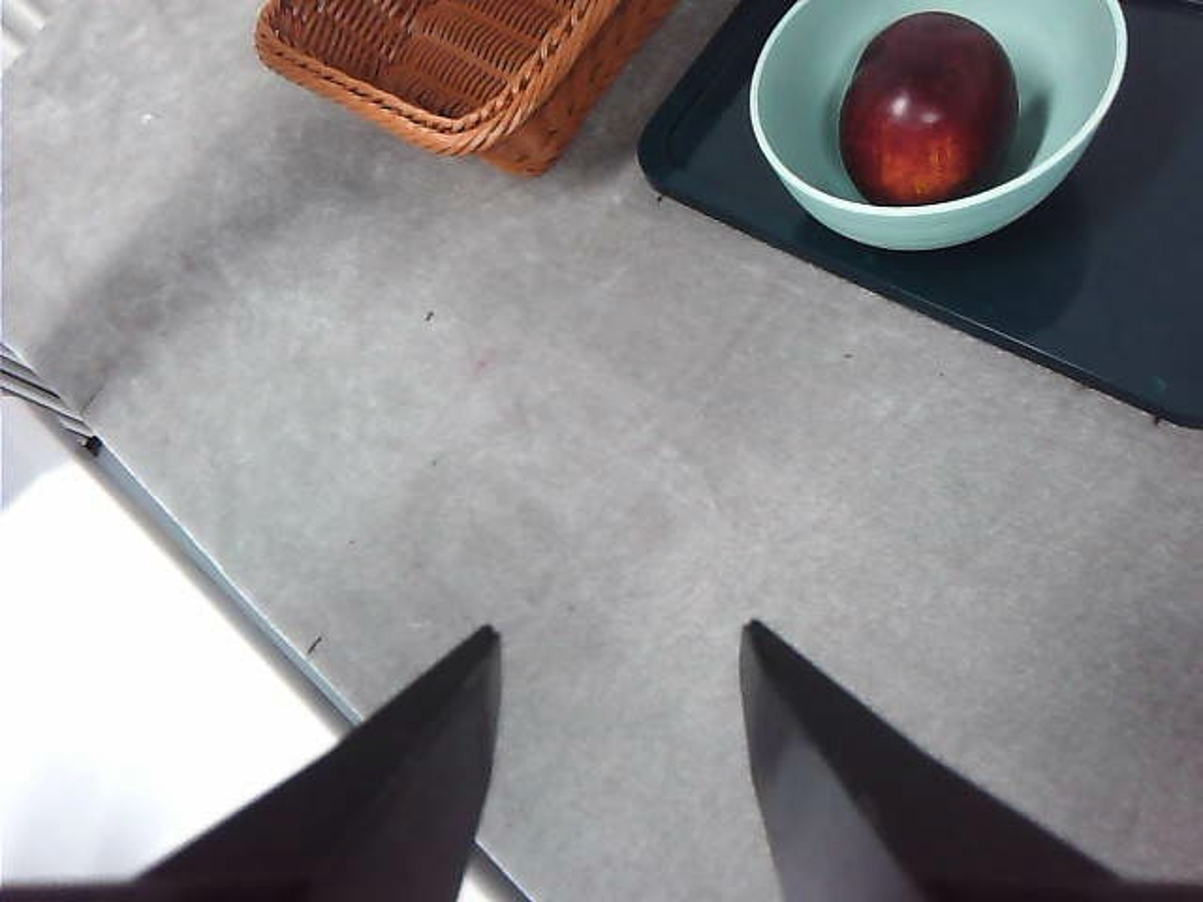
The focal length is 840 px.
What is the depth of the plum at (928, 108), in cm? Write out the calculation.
Real size ≈ 5.7 cm
Opposite edges: (843, 108), (1015, 108)
Apparent size = 1015 − 843 = 172 px
Depth = focal length × real size / apparent size = 840 × 5.7 / 172 = 27.8 cm
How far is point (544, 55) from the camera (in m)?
0.351
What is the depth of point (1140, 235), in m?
0.300
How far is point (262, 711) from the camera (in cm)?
36.3
